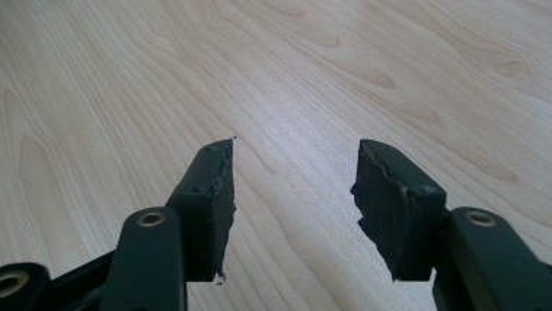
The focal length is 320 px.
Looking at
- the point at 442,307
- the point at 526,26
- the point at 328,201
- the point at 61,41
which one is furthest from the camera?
the point at 61,41

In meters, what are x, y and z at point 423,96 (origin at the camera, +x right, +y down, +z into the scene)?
(0.090, -0.036, 0.195)

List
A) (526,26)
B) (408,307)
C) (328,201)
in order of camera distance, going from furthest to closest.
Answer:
1. (526,26)
2. (328,201)
3. (408,307)

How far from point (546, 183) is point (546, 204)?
11mm

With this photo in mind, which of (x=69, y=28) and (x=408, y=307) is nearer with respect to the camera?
(x=408, y=307)

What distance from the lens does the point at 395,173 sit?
0.080 meters

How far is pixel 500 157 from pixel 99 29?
1.032ft

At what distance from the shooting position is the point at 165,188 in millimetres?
196

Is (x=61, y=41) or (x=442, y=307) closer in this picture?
(x=442, y=307)

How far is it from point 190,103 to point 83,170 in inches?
3.33

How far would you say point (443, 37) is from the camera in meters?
0.211

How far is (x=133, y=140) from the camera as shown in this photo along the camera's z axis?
215 millimetres

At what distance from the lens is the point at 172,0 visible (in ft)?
0.894

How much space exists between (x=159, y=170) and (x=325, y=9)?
0.170 metres

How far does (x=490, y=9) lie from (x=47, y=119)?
0.330 m

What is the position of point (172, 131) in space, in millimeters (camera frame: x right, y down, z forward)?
(-70, -16, 213)

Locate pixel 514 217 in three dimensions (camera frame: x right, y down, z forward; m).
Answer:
(0.118, 0.031, 0.159)

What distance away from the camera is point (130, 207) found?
0.638 ft

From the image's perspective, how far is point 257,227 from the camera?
17.7 cm

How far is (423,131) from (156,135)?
169 millimetres

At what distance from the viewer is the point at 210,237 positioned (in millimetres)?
75

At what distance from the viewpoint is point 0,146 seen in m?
0.233
